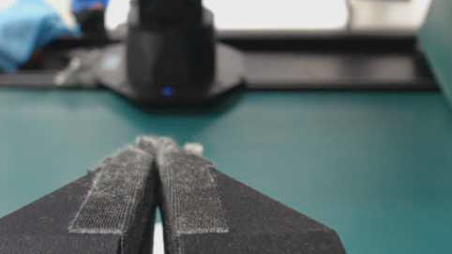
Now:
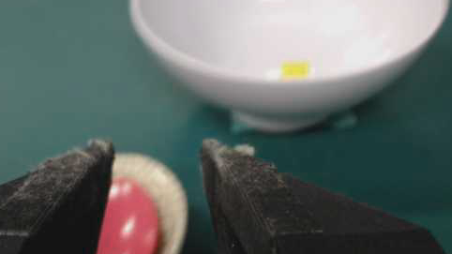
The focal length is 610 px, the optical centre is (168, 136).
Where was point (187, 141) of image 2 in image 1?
out of view
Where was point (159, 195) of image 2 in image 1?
out of view
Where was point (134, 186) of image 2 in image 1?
out of view
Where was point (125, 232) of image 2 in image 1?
out of view
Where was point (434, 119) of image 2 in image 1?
out of view
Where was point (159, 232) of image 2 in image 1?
out of view
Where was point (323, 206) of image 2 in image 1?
on the gripper
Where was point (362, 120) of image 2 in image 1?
out of view
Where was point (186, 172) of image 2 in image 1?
out of view
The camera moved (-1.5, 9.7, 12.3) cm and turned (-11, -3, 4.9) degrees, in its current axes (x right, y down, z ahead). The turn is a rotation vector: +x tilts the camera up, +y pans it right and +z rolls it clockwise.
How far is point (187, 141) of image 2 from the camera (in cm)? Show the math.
Same point in image 1: out of view, so can't triangulate
Estimated depth ≈ 33.1 cm
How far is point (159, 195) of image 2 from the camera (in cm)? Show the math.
Same point in image 1: out of view, so can't triangulate
Estimated depth ≈ 27.0 cm
